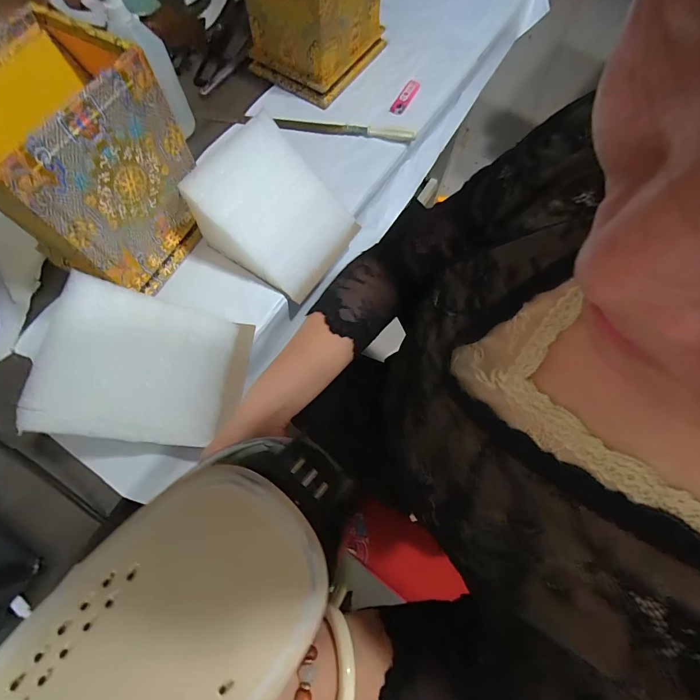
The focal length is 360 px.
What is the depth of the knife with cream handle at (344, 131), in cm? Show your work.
Opposite edges: (274, 121), (415, 137)
Actual size ≈ 23.3 cm
Apparent size = √((415 − 274)² + (137 − 121)²) = 142 px
Distance from the camera = focal length × actual size / apparent size = 360 × 23.3 / 142 = 59.1 cm
